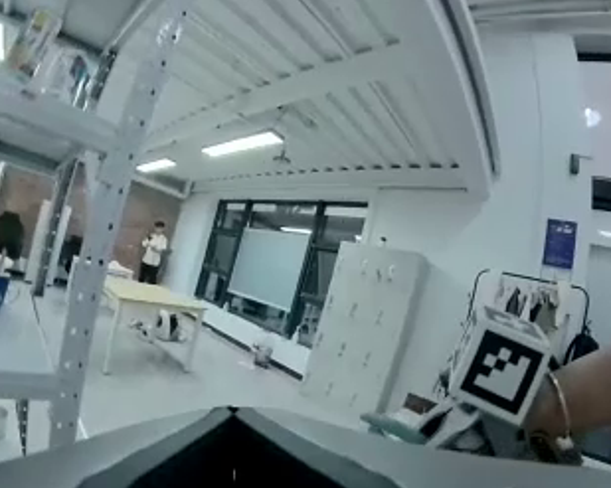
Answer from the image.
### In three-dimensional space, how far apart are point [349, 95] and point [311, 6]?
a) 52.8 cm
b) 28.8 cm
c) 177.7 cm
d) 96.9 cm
d) 96.9 cm

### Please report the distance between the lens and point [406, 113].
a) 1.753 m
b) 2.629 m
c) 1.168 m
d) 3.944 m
b) 2.629 m

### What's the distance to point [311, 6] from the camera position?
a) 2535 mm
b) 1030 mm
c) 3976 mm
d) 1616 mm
d) 1616 mm

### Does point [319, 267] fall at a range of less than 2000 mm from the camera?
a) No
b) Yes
a) No

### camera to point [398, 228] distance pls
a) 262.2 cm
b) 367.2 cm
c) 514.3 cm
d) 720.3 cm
b) 367.2 cm

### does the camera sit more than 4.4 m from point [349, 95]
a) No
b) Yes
a) No

